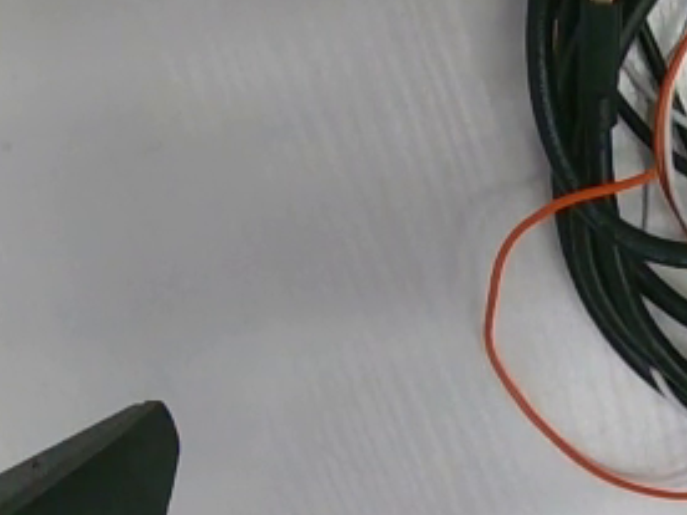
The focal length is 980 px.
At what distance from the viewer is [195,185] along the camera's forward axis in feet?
0.753

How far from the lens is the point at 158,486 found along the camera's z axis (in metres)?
0.146

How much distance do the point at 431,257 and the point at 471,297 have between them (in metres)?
0.013

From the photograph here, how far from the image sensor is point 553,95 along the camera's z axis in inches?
7.80

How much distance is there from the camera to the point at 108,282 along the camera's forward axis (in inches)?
9.37

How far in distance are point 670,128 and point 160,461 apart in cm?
13.0

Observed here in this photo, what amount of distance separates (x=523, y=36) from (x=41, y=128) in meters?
0.110

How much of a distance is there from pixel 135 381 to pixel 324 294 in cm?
5.2

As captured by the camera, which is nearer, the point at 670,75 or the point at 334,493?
the point at 670,75

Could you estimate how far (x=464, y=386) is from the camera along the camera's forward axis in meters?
0.230

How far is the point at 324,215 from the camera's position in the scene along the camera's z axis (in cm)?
22.6

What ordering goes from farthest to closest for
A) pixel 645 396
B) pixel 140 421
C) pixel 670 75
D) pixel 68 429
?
pixel 68 429
pixel 645 396
pixel 670 75
pixel 140 421

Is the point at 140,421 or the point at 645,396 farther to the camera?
the point at 645,396

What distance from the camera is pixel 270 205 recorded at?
0.228m

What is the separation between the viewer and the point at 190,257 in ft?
0.766

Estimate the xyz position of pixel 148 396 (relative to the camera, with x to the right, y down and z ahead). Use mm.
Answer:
(-47, 34, 243)

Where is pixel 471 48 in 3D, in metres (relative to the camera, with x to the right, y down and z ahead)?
(0.028, -0.045, 0.213)

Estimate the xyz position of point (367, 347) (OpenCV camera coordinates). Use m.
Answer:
(0.006, 0.021, 0.232)

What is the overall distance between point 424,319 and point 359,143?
4.3 cm

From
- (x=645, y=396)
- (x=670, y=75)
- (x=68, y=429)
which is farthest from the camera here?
(x=68, y=429)

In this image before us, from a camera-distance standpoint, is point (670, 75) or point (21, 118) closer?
point (670, 75)

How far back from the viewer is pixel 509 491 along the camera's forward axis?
0.769 ft
